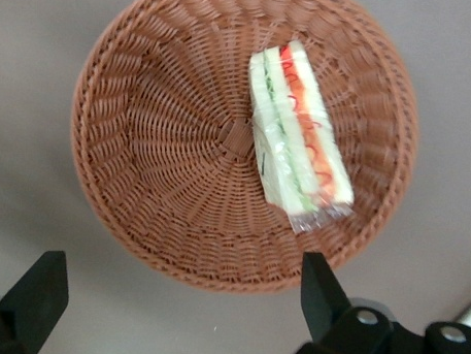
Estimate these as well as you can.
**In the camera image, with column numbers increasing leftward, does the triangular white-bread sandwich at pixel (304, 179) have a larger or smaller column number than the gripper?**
smaller

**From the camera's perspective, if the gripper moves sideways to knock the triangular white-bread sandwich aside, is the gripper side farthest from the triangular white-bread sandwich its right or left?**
left

